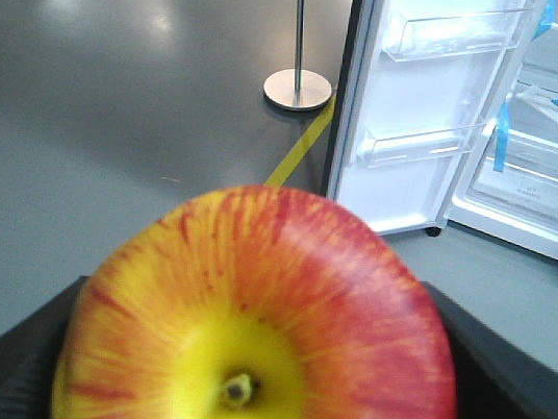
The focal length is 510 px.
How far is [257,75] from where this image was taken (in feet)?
7.118

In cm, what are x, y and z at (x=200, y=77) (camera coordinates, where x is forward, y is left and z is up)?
(213.8, 33.2, 55.5)

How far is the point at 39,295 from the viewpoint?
1.362m

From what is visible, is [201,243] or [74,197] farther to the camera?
[74,197]

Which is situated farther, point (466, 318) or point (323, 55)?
point (323, 55)

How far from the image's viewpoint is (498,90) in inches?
46.45

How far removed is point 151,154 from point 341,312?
177.1cm

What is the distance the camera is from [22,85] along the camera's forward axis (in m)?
2.030

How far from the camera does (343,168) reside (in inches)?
48.72

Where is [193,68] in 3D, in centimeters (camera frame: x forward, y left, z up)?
(218.7, 37.1, 60.9)

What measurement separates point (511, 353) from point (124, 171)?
1.729 meters

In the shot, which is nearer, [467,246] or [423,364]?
[423,364]

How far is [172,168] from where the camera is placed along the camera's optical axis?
1.738 metres

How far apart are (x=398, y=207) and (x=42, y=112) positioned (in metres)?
1.369

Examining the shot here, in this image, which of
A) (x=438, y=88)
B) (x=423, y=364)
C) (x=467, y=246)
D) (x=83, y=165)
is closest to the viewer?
(x=423, y=364)

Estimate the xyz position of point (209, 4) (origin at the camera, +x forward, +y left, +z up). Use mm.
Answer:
(2612, 357, 1056)

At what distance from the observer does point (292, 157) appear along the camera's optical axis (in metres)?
1.806

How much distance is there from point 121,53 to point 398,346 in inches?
93.84

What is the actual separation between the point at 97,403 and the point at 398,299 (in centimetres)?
5.1

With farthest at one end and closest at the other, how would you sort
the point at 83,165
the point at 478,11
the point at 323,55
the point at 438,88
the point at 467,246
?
the point at 323,55 → the point at 83,165 → the point at 467,246 → the point at 438,88 → the point at 478,11

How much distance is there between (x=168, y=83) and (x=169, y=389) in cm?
213.2

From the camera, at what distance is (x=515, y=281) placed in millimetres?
1483

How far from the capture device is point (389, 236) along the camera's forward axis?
5.154 feet
